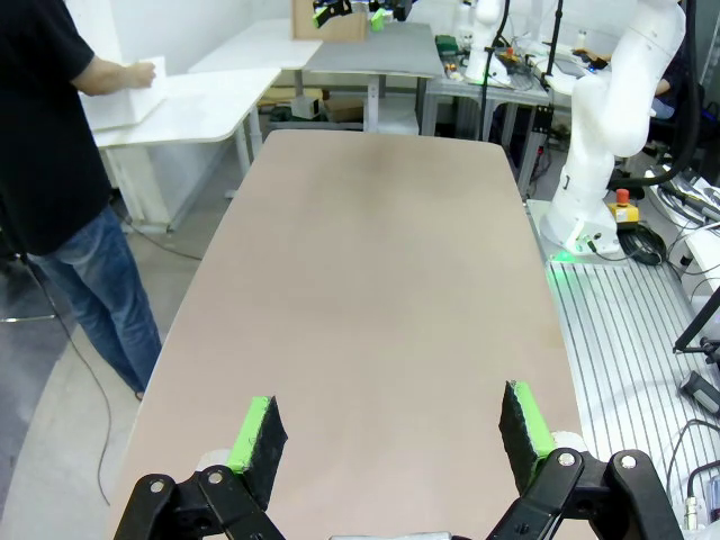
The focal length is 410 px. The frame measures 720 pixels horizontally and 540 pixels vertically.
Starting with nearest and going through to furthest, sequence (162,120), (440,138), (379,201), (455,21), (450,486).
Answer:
(450,486) < (379,201) < (440,138) < (162,120) < (455,21)

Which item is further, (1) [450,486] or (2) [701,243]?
(2) [701,243]

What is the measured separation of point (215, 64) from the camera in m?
1.816

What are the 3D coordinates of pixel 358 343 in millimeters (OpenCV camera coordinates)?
(-15, 74, 576)

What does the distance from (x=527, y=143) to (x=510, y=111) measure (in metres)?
0.293

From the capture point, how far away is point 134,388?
1378 millimetres

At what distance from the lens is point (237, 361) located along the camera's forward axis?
550 mm

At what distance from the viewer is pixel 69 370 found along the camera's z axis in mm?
1525

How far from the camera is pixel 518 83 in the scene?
5.890 ft

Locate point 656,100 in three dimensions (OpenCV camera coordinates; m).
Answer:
(1.768, -1.173, 1.858)

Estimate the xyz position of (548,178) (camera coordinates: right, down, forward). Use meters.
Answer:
(1.260, -0.794, 2.590)

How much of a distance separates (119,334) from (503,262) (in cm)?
108.2

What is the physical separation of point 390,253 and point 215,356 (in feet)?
1.110

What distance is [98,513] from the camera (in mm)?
1117

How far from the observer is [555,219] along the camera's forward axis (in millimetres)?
914

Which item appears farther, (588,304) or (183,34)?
(183,34)

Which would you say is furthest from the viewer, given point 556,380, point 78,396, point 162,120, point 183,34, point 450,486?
point 183,34

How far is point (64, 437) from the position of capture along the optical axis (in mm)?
1302

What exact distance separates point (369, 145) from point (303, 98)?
6.967 feet

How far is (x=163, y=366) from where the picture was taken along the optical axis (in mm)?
539

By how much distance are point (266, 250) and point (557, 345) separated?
51.4 centimetres

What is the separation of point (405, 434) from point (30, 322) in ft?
7.400

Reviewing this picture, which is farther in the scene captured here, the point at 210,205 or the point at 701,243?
the point at 210,205
